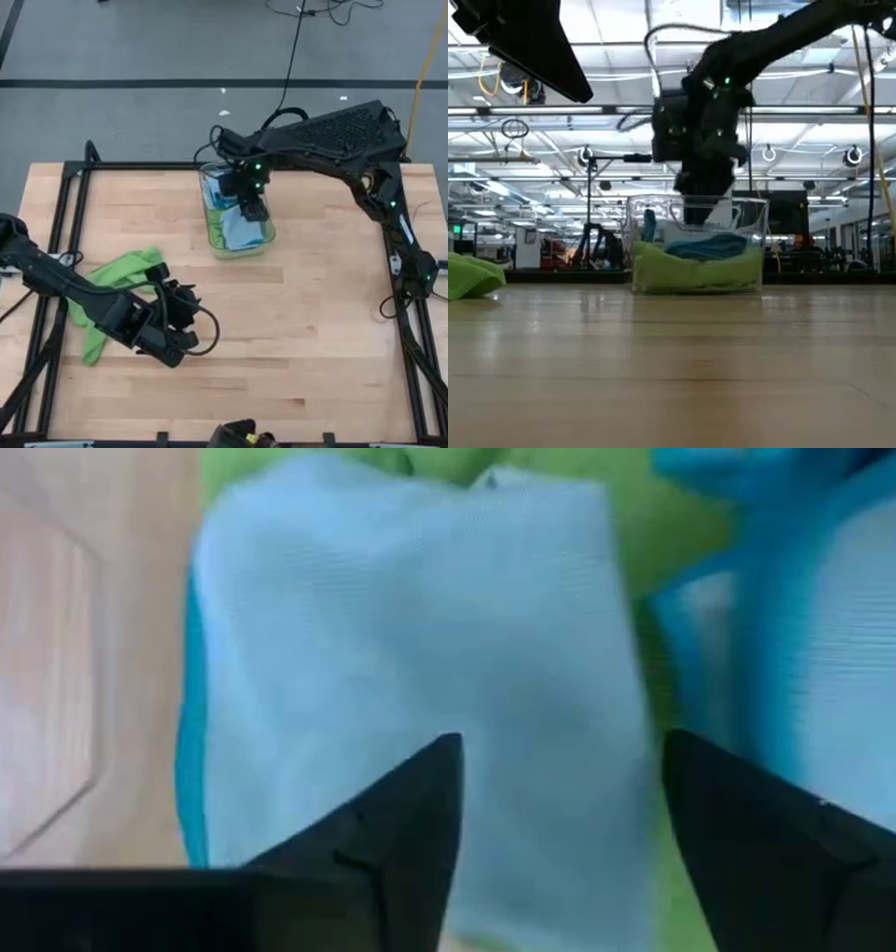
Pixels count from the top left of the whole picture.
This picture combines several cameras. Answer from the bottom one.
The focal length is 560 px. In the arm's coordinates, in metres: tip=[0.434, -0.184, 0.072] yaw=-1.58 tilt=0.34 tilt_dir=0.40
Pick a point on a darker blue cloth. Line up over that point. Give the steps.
Darker blue cloth: pixel (851, 448)
Spot straight below the gripper: (561, 752)
Offset right in the image ≈ 0.048 m
Offset up in the image ≈ 0.052 m
Image right, in the arm's axes = (cos(yaw), sin(yaw)) = (cos(-1.58), sin(-1.58)) = (-0.009, -1.000)
Image up, in the arm's axes = (-sin(yaw), cos(yaw)) = (1.000, -0.009)
Move = offset right × image right + offset up × image up = 0.048 × (-0.009, -1.000) + 0.052 × (1.000, -0.009) = (0.052, -0.048) m
Goal = tip + move = (0.434, -0.184) + (0.052, -0.048) = (0.486, -0.232) m
Distance to move = √(0.052² + (-0.048)²) = 0.071 m
Lined up already (within 0.02 m)? 0.071 ≥ 0.02, so no
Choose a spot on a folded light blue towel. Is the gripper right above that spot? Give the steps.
Folded light blue towel: pixel (404, 641)
Spot straight below the gripper: (561, 752)
Offset right in the image ≈ -0.031 m
Offset up in the image ≈ 0.022 m
Image right, in the arm's axes = (cos(yaw), sin(yaw)) = (cos(-1.58), sin(-1.58)) = (-0.009, -1.000)
Image up, in the arm's axes = (-sin(yaw), cos(yaw)) = (1.000, -0.009)
Move = offset right × image right + offset up × image up = -0.031 × (-0.009, -1.000) + 0.022 × (1.000, -0.009) = (0.022, 0.031) m
Goal = tip + move = (0.434, -0.184) + (0.022, 0.031) = (0.456, -0.153) m
Distance to move = √(0.022² + 0.031²) = 0.038 m
Lined up (within 0.02 m)? 0.038 ≥ 0.02, so no
